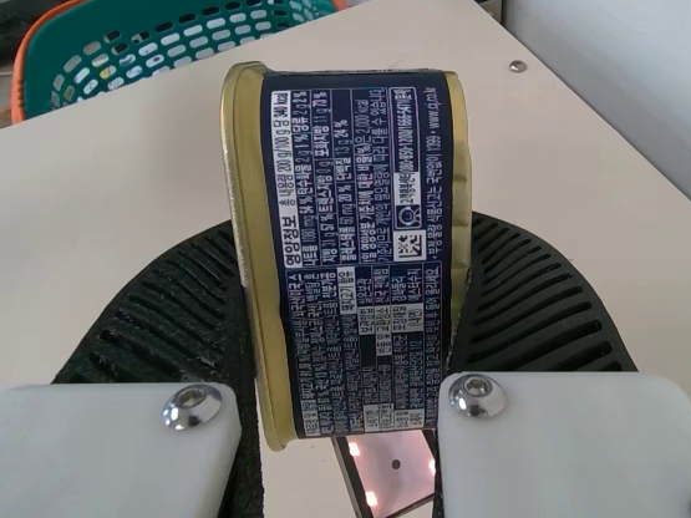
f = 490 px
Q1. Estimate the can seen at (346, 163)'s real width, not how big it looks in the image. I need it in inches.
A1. 1.8

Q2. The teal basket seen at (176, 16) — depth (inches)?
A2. 27.2

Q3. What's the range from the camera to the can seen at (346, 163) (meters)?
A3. 0.092

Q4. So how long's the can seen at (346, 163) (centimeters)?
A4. 7.7

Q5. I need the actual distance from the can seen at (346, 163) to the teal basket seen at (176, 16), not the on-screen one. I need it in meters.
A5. 0.727

